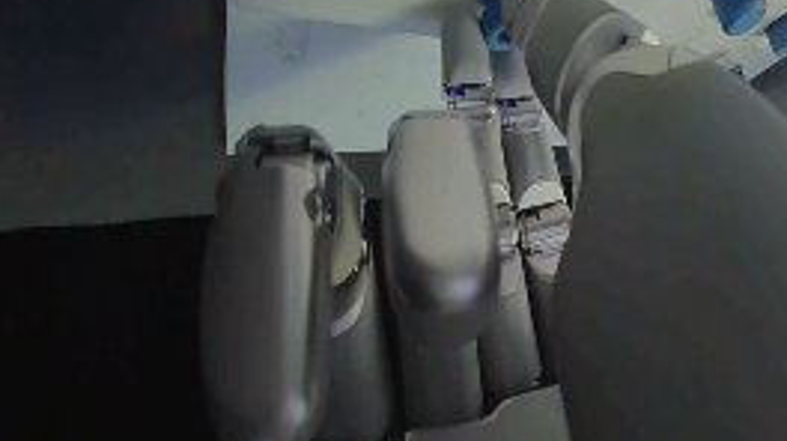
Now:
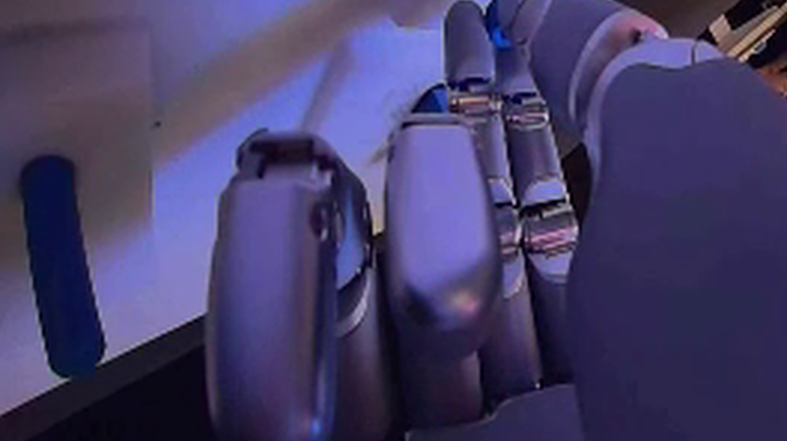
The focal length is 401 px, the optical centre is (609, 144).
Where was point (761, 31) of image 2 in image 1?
out of view
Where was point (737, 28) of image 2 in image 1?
out of view
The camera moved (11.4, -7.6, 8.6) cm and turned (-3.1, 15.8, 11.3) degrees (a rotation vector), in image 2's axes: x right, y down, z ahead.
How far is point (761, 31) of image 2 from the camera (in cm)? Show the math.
In image 1: out of view, so can't triangulate
Depth: about 150.0 cm
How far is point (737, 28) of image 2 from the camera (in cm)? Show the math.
In image 1: out of view, so can't triangulate
Depth: about 158.1 cm
